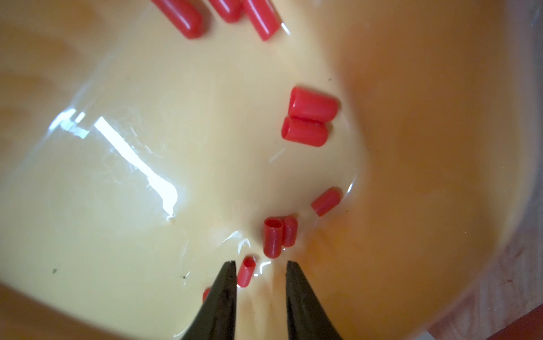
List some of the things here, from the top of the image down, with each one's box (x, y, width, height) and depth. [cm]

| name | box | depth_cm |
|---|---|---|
| red plastic cap | [243, 0, 38, 41] | 7.7 |
| red plastic cap | [288, 87, 51, 36] | 9.1 |
| red plastic cap | [281, 116, 47, 31] | 9.8 |
| red plastic cap | [311, 188, 31, 29] | 11.9 |
| red plastic cap | [282, 216, 16, 31] | 12.0 |
| red plastic cap | [263, 217, 21, 42] | 11.5 |
| red plastic cap | [237, 256, 19, 32] | 12.4 |

